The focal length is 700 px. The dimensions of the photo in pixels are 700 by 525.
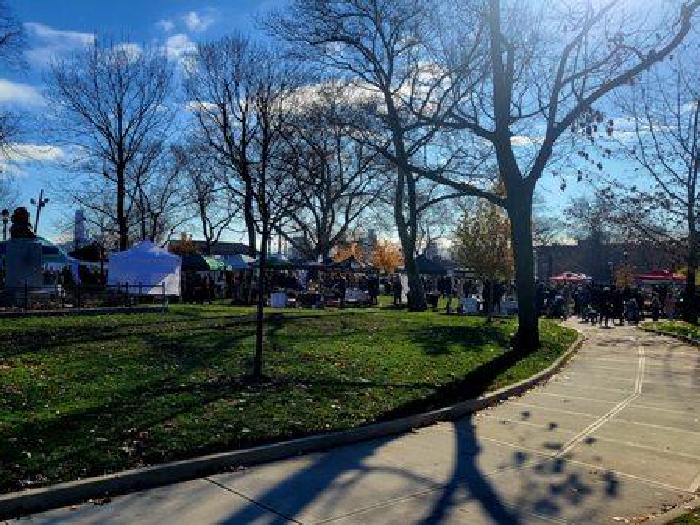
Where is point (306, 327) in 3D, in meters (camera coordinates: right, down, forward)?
(-1.16, 1.73, 18.57)

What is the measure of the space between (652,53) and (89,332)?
14.0 m

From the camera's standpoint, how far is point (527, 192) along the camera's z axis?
700 inches

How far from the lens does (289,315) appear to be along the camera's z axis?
22.5 m

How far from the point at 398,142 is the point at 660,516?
21.6 meters

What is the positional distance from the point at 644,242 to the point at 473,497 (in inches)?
1220

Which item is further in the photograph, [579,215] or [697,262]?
[579,215]

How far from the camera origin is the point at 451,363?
545 inches

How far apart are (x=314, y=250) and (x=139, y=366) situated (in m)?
49.1

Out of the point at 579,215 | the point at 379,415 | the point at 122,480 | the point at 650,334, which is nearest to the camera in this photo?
the point at 122,480

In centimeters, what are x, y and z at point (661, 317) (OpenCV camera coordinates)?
(1607, 282, 3727)

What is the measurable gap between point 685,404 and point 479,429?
4.36 meters

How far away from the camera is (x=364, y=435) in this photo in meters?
8.21

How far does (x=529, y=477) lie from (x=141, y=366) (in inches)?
255

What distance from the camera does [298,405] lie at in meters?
9.09

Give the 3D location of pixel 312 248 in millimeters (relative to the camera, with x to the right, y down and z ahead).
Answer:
(-3480, -1295, 65032)

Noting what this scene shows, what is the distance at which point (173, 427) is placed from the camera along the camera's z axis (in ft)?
24.8

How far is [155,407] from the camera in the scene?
8388 millimetres

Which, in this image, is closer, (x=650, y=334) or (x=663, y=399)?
(x=663, y=399)

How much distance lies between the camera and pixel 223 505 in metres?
5.77

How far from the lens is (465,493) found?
6.41 m

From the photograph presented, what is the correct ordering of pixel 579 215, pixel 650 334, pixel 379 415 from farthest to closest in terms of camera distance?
pixel 579 215 > pixel 650 334 > pixel 379 415

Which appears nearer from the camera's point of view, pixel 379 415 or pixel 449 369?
pixel 379 415
